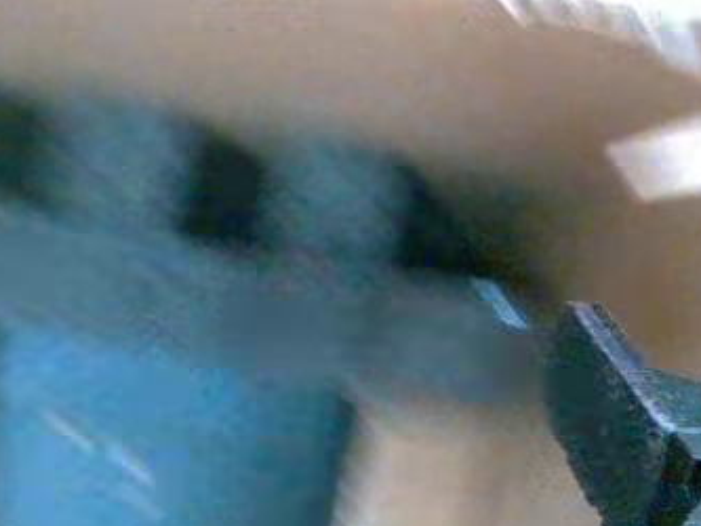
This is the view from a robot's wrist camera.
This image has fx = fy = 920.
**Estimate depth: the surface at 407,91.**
Roughly 26.4 centimeters.

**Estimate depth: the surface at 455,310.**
Roughly 30.9 centimeters.

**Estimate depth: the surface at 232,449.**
Roughly 39.8 centimeters.

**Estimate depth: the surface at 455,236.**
Roughly 33.4 centimeters.

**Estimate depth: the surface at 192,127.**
Roughly 30.5 centimeters.

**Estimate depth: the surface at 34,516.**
Roughly 39.0 centimeters.

